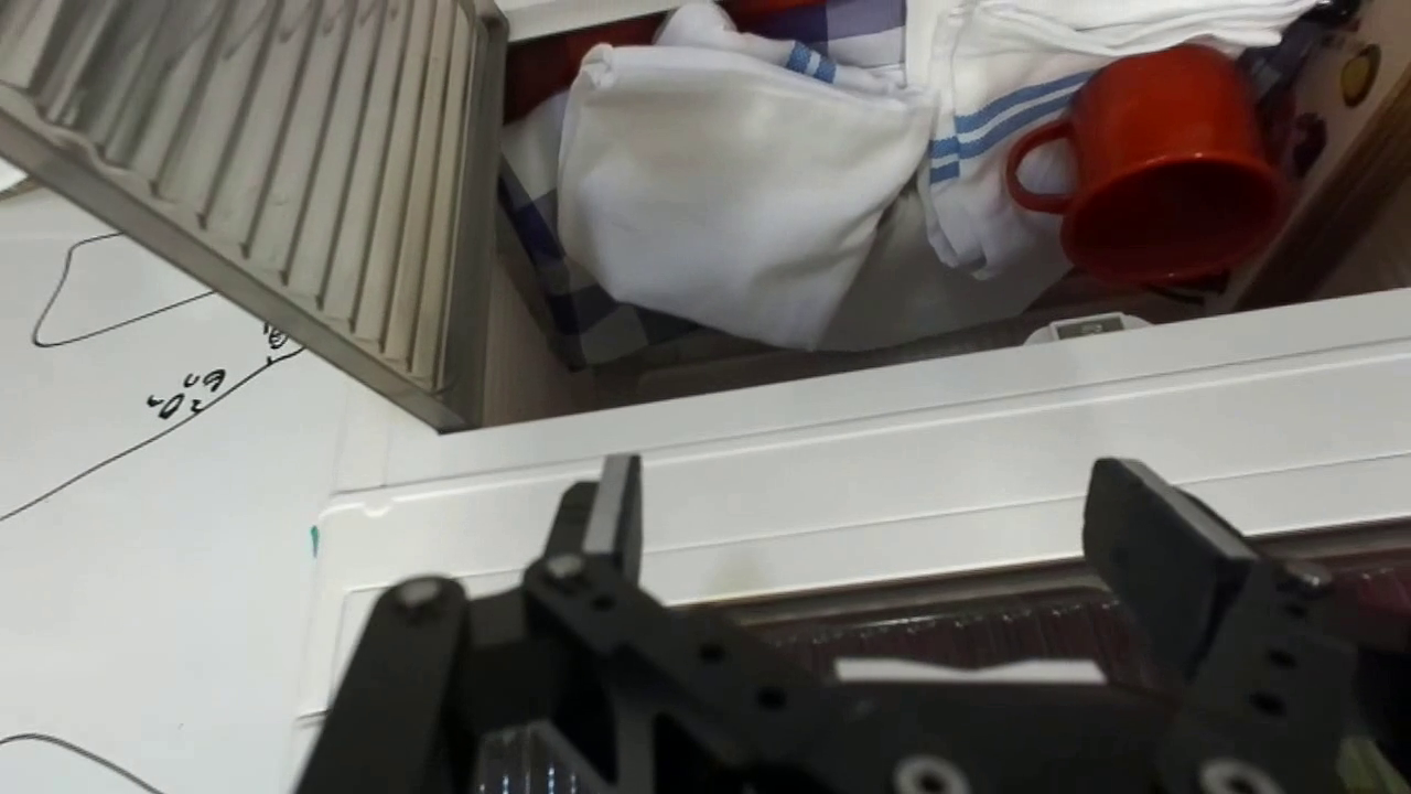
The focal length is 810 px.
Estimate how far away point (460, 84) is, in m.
0.32
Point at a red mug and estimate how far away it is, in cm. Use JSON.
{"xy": [1169, 156], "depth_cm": 33.6}
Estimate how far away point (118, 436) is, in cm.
65.1
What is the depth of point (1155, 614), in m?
0.14
